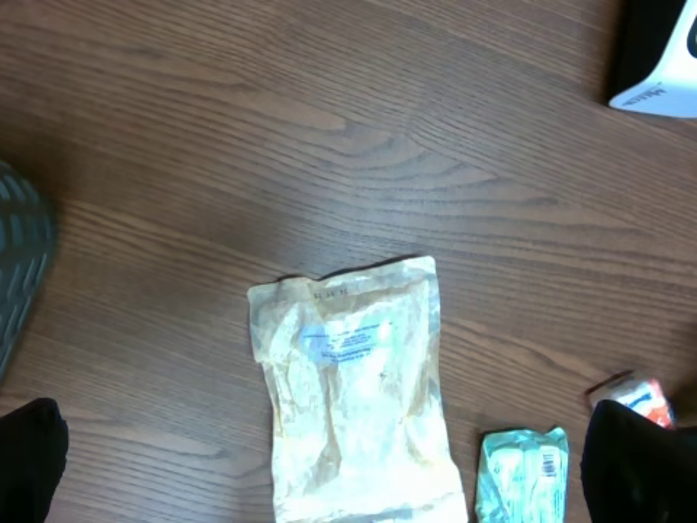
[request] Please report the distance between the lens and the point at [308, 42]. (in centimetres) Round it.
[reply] Looks like 35 centimetres.
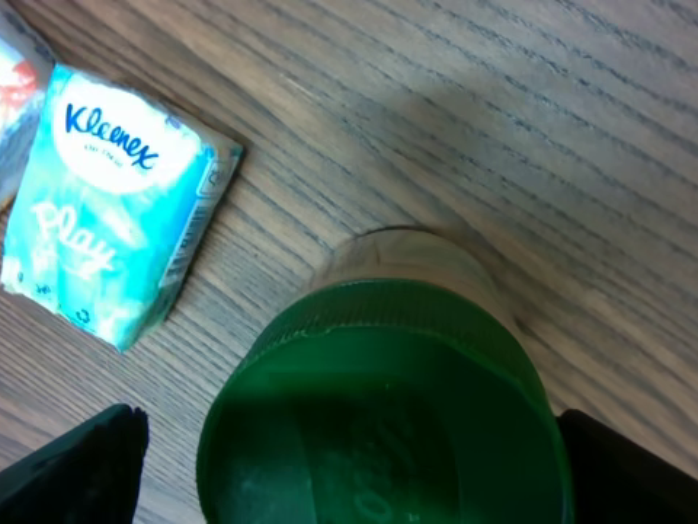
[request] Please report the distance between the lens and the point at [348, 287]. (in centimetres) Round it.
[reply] Looks like 9 centimetres.
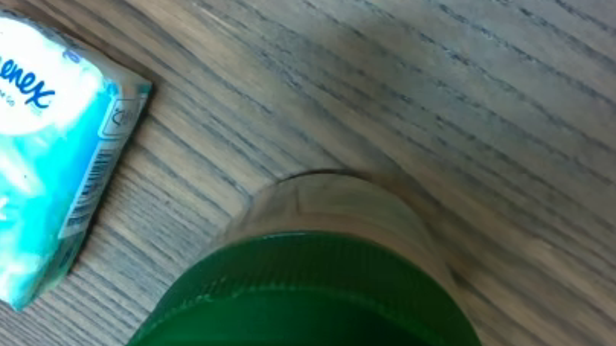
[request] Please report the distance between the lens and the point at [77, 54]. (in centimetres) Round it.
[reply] Looks like 13 centimetres.
